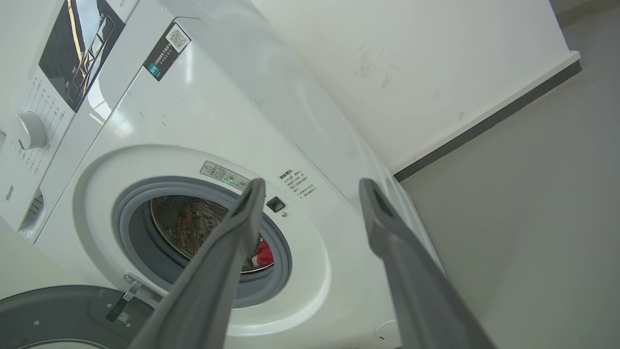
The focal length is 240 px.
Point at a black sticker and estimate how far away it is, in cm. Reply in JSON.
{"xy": [166, 48], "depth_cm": 26.5}
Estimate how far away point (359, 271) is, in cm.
41.7
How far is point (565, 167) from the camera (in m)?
0.590
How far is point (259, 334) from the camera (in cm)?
55.9
